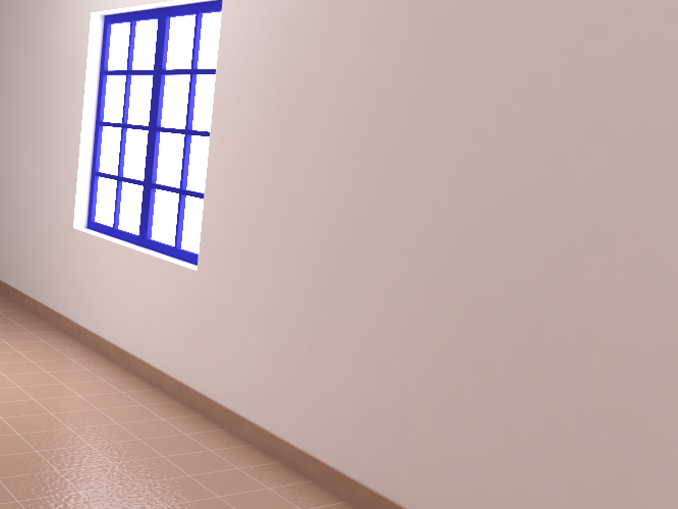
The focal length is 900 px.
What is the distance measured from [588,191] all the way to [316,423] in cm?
167

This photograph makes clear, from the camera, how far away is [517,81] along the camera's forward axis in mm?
3032

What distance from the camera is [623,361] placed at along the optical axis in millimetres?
2699

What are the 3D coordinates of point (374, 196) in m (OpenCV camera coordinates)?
(0.14, -0.23, 3.61)

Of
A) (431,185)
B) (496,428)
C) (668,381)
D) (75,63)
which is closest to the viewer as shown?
(668,381)

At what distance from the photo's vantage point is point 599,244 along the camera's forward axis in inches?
109

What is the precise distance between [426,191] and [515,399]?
0.84 m

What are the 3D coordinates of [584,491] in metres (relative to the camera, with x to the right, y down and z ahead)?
(0.76, 0.73, 2.80)

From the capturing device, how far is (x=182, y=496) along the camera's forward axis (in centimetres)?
356

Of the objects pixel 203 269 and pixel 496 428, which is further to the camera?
pixel 203 269

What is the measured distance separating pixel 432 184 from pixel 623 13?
3.08 ft

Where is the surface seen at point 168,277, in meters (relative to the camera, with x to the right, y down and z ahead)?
(-0.94, 0.13, 4.97)

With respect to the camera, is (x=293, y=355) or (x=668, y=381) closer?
(x=668, y=381)

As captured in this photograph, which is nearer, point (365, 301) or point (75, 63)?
point (365, 301)

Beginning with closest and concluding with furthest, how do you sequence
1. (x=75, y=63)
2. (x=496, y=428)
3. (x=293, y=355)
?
(x=496, y=428)
(x=293, y=355)
(x=75, y=63)

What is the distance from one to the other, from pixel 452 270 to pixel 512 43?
819mm

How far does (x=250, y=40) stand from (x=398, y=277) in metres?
1.56

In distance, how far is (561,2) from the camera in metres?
2.89

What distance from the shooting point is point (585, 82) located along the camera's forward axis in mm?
2817

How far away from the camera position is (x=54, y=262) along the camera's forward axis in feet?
20.7

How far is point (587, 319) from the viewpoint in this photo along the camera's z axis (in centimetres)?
280

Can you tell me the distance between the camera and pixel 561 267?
2881 millimetres

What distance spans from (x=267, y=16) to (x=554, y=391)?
230 cm
